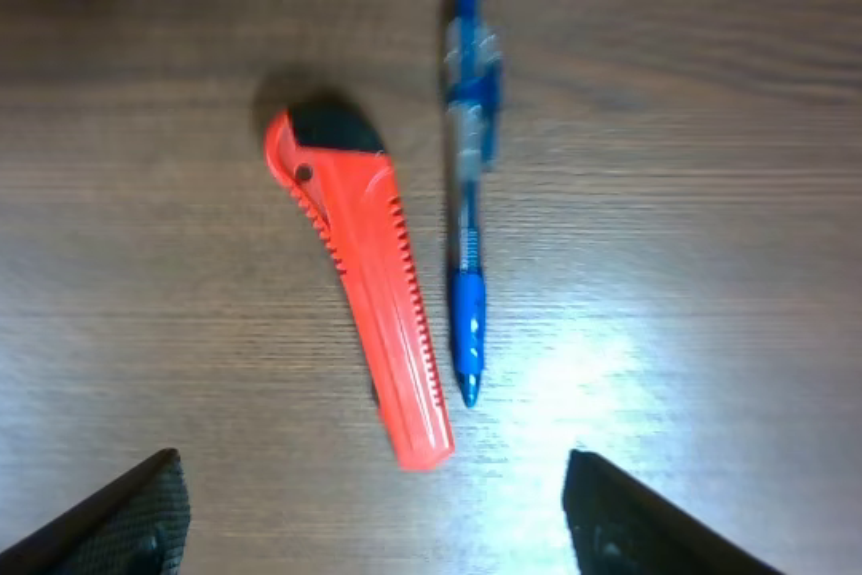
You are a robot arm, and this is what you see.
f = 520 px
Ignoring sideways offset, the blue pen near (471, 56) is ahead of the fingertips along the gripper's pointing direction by 10.0 cm.
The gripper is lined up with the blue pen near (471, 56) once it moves 2.7 cm right and 6.9 cm up.
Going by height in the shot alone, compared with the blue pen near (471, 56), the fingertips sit lower.
